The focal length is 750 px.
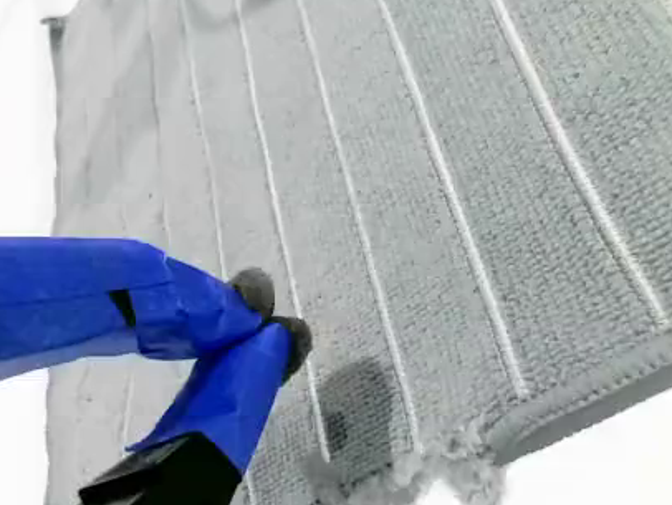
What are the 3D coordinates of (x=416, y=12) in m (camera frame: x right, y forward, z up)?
(0.019, 0.178, 0.057)

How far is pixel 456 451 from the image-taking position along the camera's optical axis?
13.2 cm

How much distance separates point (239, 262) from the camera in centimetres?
20.1

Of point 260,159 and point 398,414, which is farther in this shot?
point 260,159

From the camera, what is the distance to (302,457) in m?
0.160

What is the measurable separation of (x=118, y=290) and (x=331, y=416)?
0.244ft

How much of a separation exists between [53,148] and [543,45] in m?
0.265

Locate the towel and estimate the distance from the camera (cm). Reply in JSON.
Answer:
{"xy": [467, 108], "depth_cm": 15.6}

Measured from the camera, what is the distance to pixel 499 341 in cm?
13.2

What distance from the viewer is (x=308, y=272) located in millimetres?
178

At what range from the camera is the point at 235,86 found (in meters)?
0.234

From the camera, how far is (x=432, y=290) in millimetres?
147

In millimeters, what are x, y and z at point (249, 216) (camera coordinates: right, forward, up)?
(-24, 205, 10)

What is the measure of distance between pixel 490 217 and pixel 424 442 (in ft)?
0.144

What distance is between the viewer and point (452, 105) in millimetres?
159

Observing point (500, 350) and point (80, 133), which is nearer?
point (500, 350)

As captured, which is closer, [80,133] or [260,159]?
[260,159]

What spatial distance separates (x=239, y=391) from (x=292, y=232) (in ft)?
0.268
